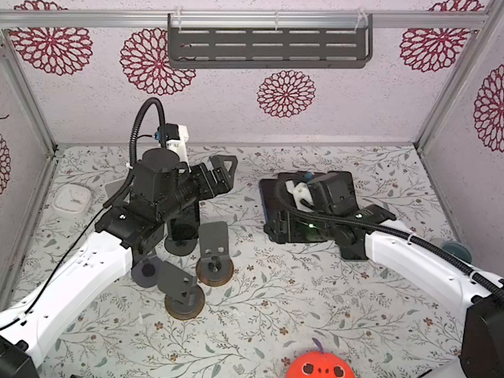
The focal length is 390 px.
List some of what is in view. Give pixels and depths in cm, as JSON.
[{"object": "white earbuds case", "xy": [72, 197], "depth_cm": 106.7}, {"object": "grey empty phone stand", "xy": [145, 275], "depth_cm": 95.6}]
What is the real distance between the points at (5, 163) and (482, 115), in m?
1.255
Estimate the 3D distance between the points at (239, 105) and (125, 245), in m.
0.745
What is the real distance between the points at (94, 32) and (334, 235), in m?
0.771
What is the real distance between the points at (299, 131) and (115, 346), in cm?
81.5
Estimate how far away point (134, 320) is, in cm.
89.2
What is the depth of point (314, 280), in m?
0.951
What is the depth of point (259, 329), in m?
0.877
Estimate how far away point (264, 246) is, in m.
1.012
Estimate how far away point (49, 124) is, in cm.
122.2
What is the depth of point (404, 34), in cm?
100.5
